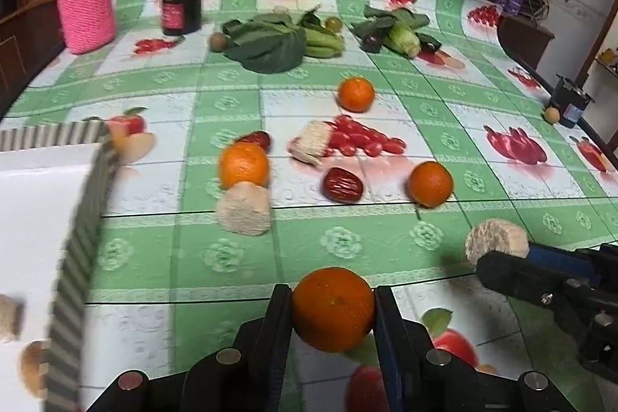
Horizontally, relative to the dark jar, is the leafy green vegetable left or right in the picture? Right
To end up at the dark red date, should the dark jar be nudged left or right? Right
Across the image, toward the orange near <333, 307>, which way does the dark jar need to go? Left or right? Right
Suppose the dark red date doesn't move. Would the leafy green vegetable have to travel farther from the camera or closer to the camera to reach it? Closer
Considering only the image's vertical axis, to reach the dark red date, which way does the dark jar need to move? Down
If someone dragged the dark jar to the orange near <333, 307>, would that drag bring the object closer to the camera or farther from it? Closer
